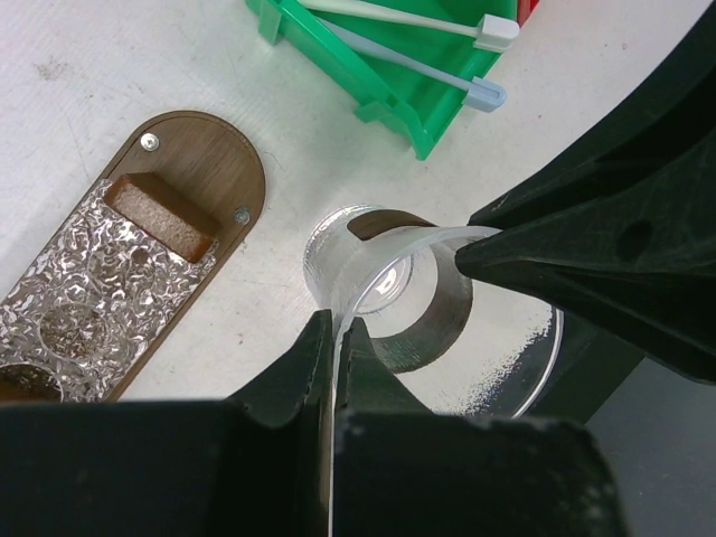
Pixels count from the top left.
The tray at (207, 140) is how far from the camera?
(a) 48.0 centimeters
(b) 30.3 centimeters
(b) 30.3 centimeters
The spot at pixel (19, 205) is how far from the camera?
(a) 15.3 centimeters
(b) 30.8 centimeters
(b) 30.8 centimeters
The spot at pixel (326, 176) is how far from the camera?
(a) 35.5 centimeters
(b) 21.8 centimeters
(a) 35.5 centimeters
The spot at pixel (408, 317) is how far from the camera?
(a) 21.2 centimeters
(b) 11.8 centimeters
(a) 21.2 centimeters
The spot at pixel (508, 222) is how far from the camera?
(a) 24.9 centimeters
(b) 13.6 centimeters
(b) 13.6 centimeters
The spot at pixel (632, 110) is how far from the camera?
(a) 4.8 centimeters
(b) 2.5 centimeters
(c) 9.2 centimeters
(c) 9.2 centimeters
